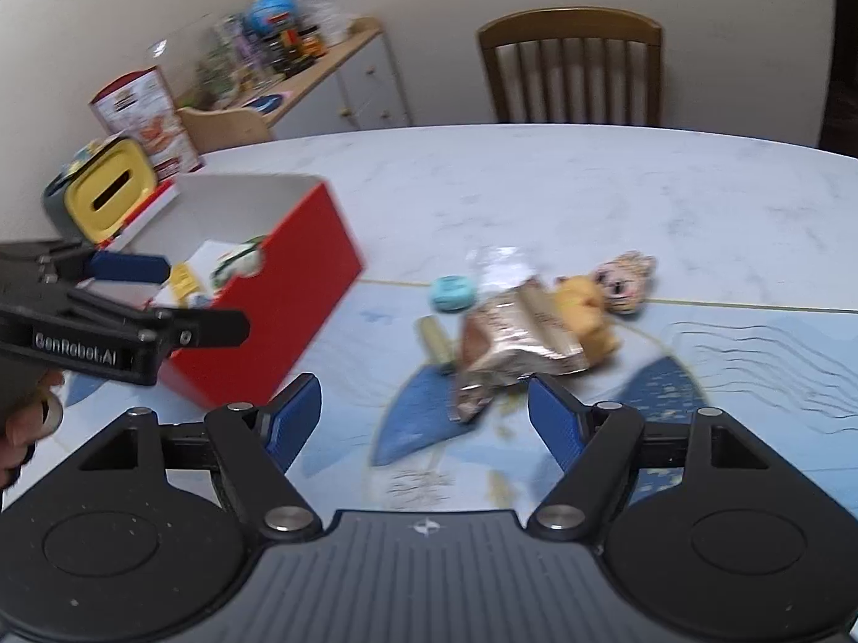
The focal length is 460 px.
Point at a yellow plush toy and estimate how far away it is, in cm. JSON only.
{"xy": [585, 311], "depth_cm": 30.1}
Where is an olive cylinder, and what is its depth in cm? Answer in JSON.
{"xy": [435, 342], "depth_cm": 35.1}
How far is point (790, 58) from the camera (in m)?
0.84
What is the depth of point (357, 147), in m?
0.67
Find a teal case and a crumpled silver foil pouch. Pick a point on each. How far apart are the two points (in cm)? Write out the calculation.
Teal case: pixel (454, 291), depth ≈ 38.4 cm
Crumpled silver foil pouch: pixel (514, 342), depth ≈ 30.1 cm
Offset in the image plane ≈ 4.7 cm
Depth offset = 38.4 - 30.1 = 8.3 cm
Distance = √(offset in the image plane² + depth offset²) = √(4.7² + 8.3²) = 9.5 cm
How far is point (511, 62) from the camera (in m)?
1.06
